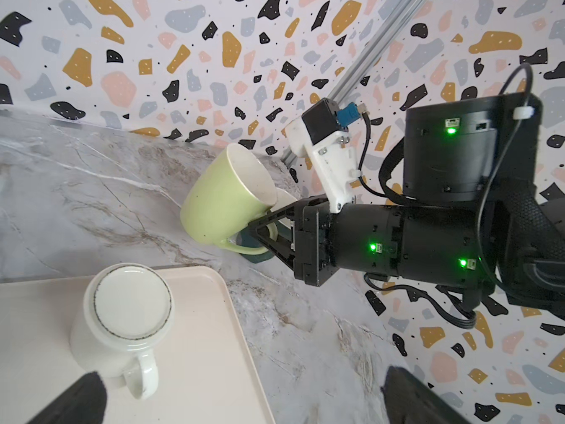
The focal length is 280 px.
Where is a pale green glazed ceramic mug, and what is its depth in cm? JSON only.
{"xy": [233, 192], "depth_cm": 29.2}
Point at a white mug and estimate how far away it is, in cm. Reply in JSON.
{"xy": [124, 316], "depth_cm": 24.8}
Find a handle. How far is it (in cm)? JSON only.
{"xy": [141, 376], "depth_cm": 25.4}
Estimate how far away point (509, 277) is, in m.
0.18
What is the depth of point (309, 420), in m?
0.39
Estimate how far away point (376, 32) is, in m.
0.64
